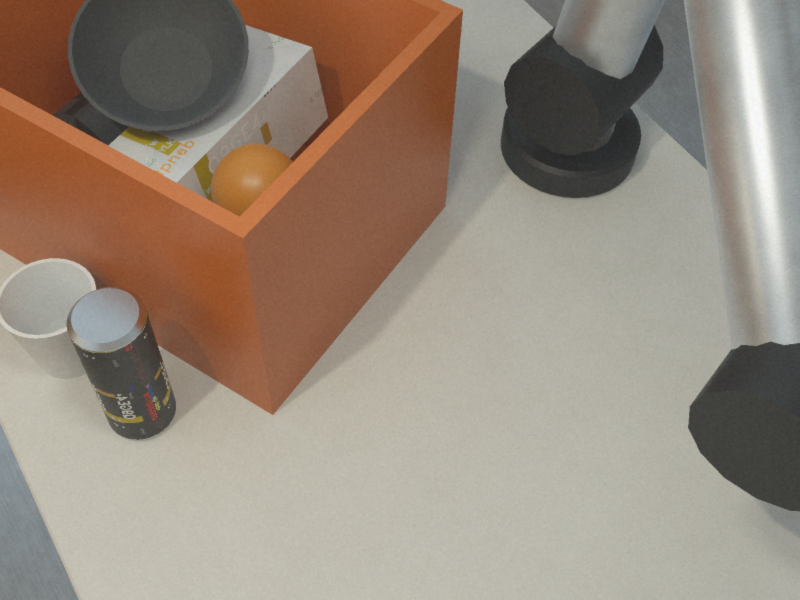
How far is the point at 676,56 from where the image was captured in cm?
213.3

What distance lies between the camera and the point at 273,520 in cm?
72.4

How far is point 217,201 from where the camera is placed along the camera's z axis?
0.71m

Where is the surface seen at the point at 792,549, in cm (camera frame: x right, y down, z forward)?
(28.6, 18.2, 72.0)

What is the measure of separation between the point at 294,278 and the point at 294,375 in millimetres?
114

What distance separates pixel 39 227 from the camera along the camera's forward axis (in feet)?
2.54

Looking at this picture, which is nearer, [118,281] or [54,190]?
[54,190]

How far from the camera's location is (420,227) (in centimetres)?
87.1

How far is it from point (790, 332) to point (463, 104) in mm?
491

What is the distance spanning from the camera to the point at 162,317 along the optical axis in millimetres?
761

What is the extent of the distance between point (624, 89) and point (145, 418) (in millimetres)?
474

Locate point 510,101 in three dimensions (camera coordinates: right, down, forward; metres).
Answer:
(0.098, -0.176, 0.876)

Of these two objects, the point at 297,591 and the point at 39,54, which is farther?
the point at 39,54

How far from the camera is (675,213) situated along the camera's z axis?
2.971 ft

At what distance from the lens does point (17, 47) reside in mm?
868

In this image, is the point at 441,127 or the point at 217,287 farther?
the point at 441,127

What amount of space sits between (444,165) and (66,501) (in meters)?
0.41
